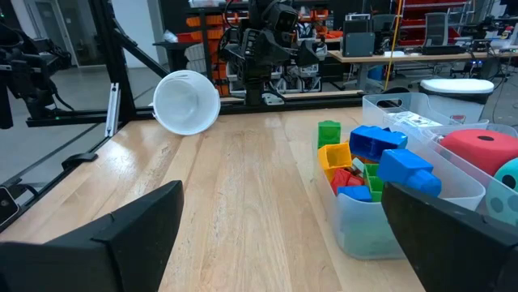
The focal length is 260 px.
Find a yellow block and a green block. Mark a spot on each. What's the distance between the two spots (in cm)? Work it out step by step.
Yellow block: at (335, 159), depth ≈ 37.9 cm
Green block: at (329, 128), depth ≈ 39.8 cm
Offset in the image plane ≈ 4.6 cm
Depth offset = 39.8 - 37.9 = 1.9 cm
Distance = √(offset in the image plane² + depth offset²) = √(4.6² + 1.9²) = 5.0 cm
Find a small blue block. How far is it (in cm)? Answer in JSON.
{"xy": [357, 191], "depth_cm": 28.9}
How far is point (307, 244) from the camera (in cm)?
28.3
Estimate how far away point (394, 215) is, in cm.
9.8
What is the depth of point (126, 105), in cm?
67.4
